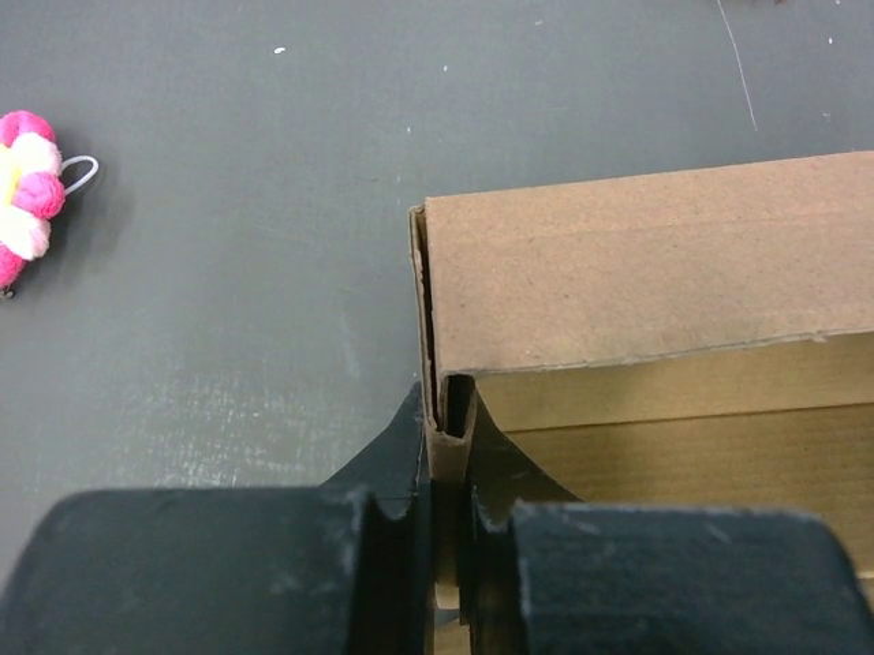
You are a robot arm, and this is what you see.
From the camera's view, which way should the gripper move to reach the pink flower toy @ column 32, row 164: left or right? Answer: left
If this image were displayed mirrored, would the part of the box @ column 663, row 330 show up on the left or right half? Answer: left
